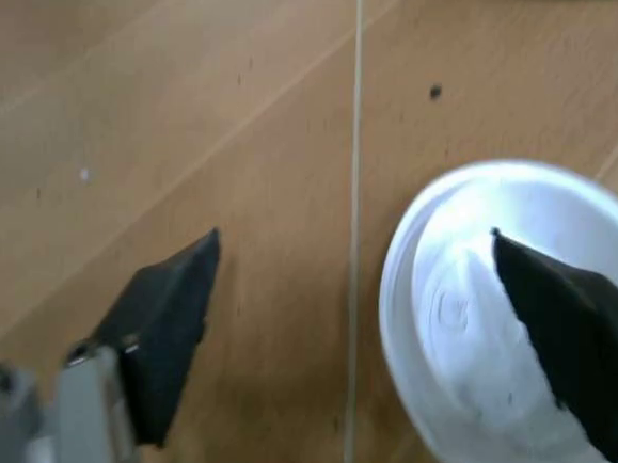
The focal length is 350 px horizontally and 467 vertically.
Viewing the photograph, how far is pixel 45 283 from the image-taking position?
18.3 cm

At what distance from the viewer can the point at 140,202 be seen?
0.647 feet

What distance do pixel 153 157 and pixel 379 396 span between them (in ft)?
0.543

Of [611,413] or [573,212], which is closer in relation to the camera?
[611,413]

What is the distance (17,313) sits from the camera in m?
0.178

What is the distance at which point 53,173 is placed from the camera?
220 mm

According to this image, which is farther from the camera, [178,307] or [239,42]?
[239,42]

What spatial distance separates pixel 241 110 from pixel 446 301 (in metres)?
0.147

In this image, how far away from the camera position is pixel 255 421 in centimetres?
13.7

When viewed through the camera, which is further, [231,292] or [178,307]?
[231,292]

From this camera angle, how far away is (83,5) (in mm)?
309

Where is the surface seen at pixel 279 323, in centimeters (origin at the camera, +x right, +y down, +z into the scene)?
(-1.3, 3.1, 15.3)

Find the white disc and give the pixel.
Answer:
(513, 324)

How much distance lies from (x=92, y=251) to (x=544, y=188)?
0.218 meters

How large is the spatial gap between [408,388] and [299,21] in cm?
20.2

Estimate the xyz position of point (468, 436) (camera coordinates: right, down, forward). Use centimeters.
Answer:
(5.7, 5.5, 12.0)

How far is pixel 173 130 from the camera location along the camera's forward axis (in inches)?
8.62

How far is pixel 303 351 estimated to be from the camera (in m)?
0.146
